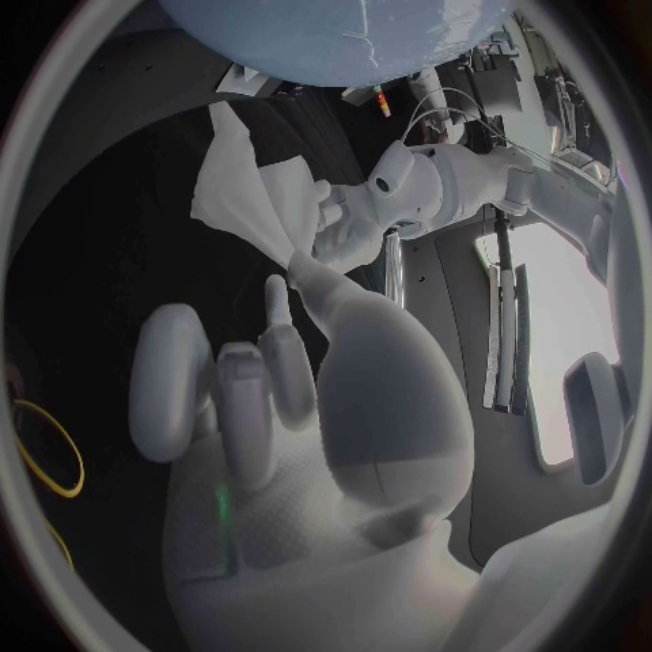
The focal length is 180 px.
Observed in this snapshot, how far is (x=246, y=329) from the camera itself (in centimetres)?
58.2

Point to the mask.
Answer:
(245, 190)

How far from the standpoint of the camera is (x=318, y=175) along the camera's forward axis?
3.681 feet
